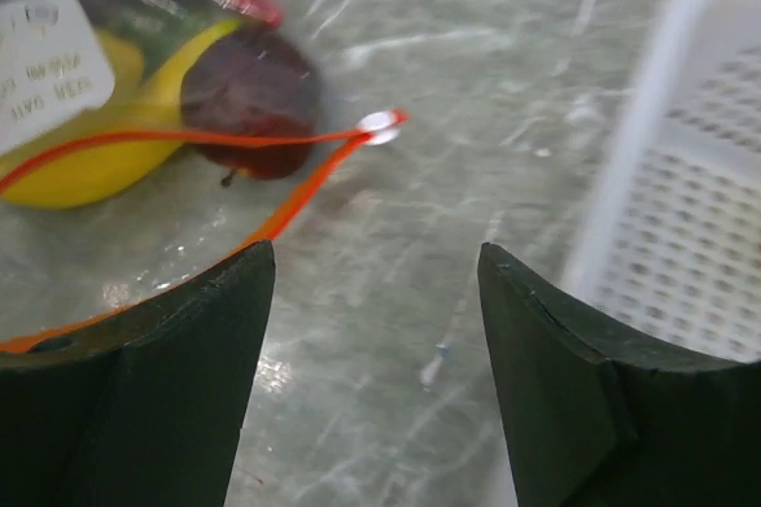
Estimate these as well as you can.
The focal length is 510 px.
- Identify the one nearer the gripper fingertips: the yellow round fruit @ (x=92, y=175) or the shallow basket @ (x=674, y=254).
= yellow round fruit
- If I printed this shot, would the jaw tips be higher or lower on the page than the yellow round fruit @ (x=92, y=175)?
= lower
